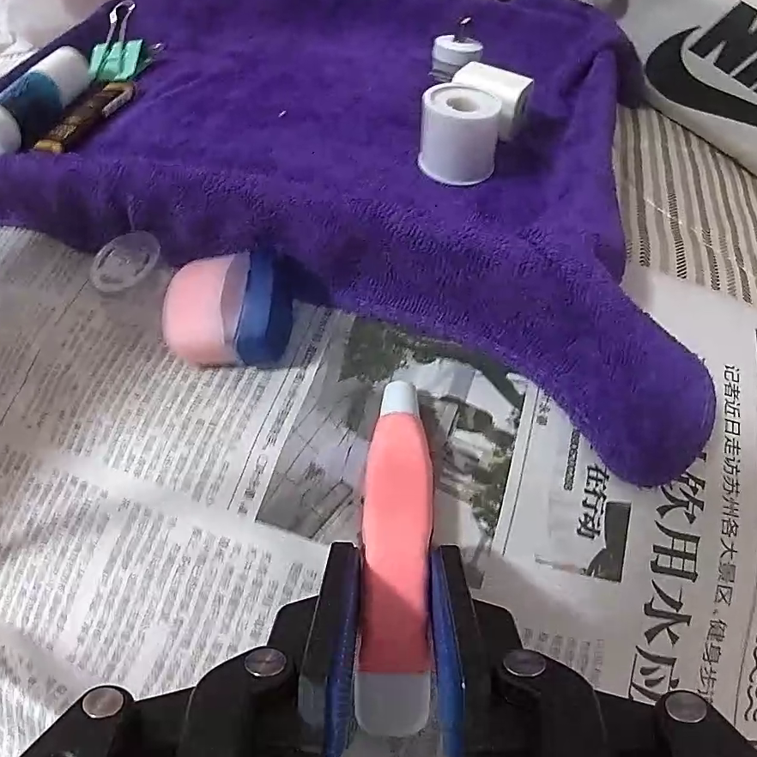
In a 1x2 grid whose cells are indexed by increasing x, which cell contains the pink-and-blue jar, column 0 or column 1? -> column 0
Suppose the photo is turned upside down. Does the pink-and-blue jar end up nearer the bottom than the pink tube? -> yes
After trading the spots of the pink tube and the pink-and-blue jar, which way would the pink-and-blue jar have moved in the picture, left or right? -> right
Reading the picture as a north-up map, is the pink-and-blue jar further north than the pink tube? -> yes
